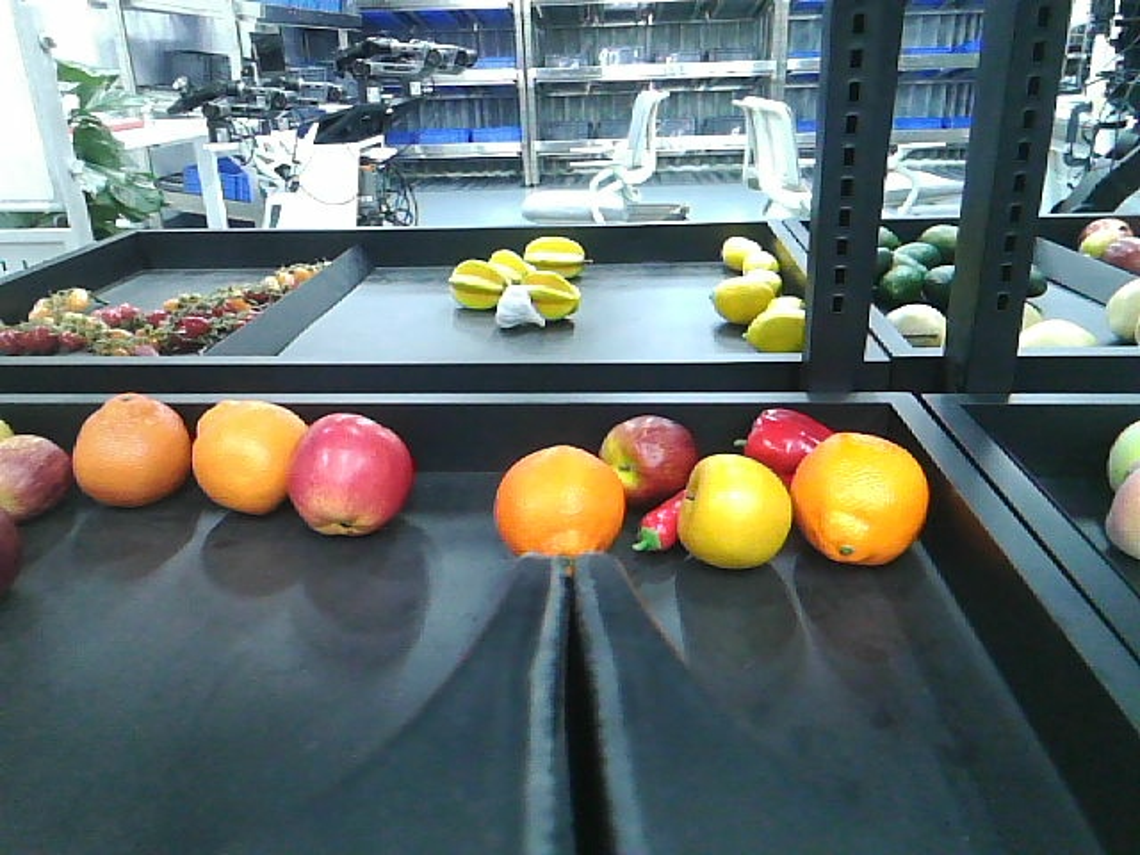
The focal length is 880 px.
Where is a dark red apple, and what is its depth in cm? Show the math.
Position in the image: (350, 471)
Edge pixels: (321, 533), (376, 423)
Size in the image = √((376 - 321)² + (533 - 423)²) = 123 px
Real size ≈ 9.3 cm
Depth = focal length · real size / size in the image = 880 · 9.3 / 123 = 66.5 cm
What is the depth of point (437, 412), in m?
0.789
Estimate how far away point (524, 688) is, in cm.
8.2
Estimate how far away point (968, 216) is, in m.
0.751
